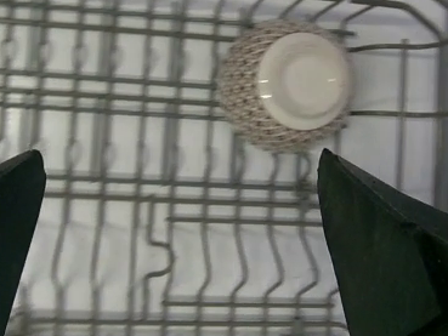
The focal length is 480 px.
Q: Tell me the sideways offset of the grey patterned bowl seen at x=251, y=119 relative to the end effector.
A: 4.9cm right.
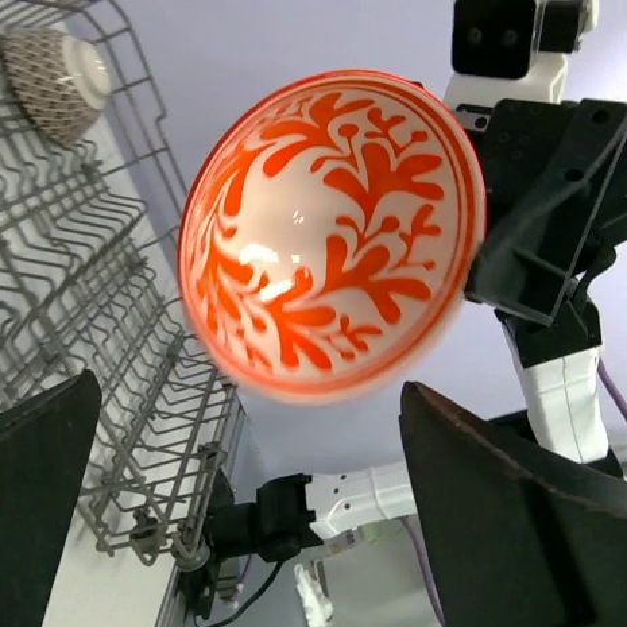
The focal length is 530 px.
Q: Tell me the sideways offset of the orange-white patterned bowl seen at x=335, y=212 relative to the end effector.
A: 2.9cm right.
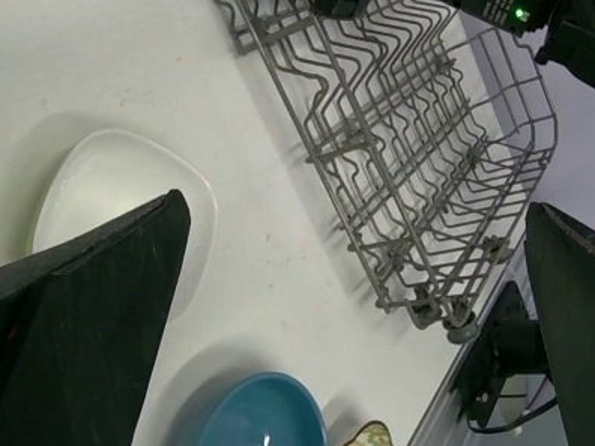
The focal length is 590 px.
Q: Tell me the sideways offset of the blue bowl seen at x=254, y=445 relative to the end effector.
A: 7.9cm left.
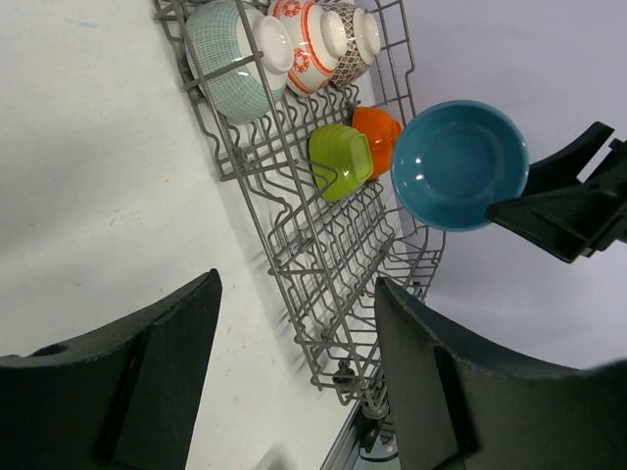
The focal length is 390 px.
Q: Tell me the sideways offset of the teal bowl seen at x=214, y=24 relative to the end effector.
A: 8.0cm left.
